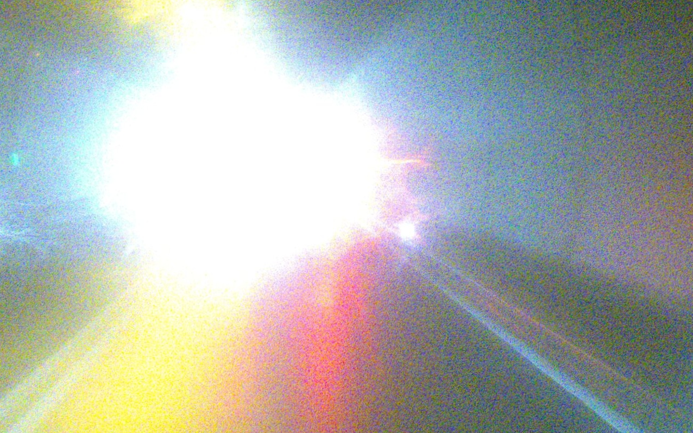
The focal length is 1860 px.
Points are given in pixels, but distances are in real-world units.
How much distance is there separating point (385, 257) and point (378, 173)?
1222 millimetres

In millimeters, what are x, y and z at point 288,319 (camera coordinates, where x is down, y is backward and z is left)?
(1464, -26735, 836)

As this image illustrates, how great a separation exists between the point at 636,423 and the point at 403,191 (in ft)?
54.2

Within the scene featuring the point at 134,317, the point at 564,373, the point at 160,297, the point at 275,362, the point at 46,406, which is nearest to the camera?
the point at 46,406

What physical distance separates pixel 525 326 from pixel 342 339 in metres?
11.1

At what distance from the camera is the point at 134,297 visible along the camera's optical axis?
745 inches

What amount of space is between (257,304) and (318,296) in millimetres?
876

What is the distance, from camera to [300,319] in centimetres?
2680

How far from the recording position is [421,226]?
88.1 ft

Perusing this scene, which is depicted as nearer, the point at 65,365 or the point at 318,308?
the point at 65,365

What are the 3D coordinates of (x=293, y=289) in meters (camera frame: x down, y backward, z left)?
(1.04, -26.70, 0.77)

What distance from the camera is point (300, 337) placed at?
26.7 m

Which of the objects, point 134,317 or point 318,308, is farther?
point 318,308

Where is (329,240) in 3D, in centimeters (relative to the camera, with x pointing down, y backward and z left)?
(35, -2677, 24)

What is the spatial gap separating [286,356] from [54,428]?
16.3 metres

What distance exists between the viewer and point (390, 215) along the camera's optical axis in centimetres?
2679

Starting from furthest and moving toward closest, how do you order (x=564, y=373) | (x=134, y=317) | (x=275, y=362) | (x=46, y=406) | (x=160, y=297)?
(x=275, y=362) > (x=160, y=297) > (x=134, y=317) > (x=564, y=373) > (x=46, y=406)

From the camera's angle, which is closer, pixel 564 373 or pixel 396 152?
pixel 564 373

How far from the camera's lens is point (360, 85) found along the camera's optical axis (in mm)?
26795

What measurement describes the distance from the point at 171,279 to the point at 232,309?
15.9 feet

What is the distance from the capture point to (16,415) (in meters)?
10.5

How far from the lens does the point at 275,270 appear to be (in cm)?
2672

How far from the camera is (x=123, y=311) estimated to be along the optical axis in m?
17.5
